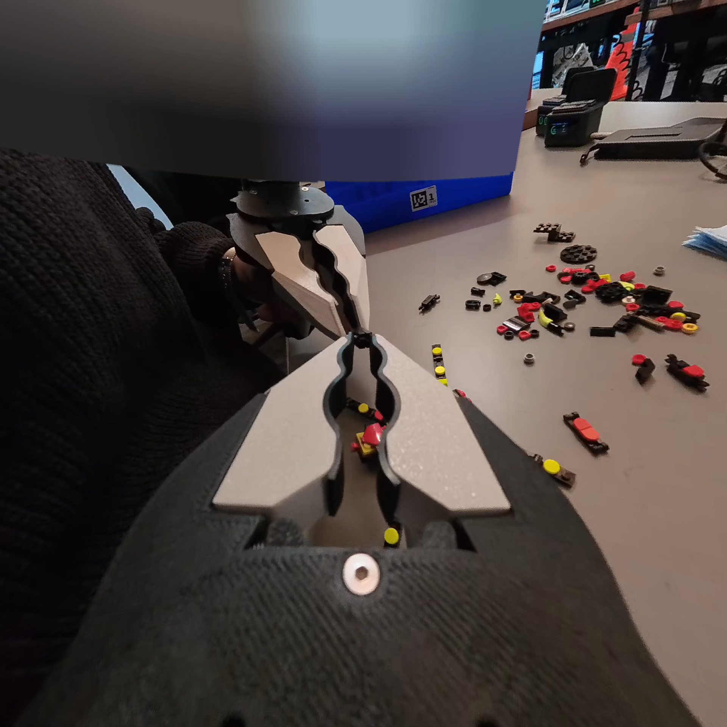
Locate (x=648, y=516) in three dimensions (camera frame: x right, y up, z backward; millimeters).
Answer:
(145, -78, -155)

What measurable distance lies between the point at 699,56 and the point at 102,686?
2.83 m

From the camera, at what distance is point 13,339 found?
0.364 ft

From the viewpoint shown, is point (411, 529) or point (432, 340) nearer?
point (411, 529)

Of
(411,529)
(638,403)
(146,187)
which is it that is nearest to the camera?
(411,529)

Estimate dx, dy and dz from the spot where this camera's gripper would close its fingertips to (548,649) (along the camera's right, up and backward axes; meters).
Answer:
(0.026, -0.054, 0.110)

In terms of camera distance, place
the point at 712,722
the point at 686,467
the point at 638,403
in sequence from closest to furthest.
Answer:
the point at 712,722 → the point at 686,467 → the point at 638,403

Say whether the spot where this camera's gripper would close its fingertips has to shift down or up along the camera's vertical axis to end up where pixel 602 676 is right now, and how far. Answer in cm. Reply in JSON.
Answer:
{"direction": "down", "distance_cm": 5.6}

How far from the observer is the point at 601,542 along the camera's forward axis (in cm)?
15.3

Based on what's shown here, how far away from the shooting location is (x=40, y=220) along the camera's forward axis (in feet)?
0.41

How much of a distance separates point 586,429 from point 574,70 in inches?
29.22

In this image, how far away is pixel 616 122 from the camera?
0.57 metres

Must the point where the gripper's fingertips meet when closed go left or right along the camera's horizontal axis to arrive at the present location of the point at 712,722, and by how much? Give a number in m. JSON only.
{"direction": "right", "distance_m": 0.125}

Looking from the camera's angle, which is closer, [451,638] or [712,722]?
[451,638]

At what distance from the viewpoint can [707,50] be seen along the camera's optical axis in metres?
1.55

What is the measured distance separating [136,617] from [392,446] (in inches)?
2.18

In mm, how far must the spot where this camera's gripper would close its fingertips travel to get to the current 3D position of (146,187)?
1104

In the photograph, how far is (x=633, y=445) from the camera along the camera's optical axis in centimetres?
18.0

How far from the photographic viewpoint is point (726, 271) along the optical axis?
0.828 feet

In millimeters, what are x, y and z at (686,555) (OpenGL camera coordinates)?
(150, -89, -142)

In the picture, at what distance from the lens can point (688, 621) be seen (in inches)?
5.02

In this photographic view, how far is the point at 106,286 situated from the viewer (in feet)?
0.49

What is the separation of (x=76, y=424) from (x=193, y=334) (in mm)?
137

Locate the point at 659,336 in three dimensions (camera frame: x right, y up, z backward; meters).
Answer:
(0.220, 0.020, -0.227)

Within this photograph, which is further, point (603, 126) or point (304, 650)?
point (603, 126)

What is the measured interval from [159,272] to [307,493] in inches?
8.55

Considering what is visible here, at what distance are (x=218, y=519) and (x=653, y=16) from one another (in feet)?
8.29
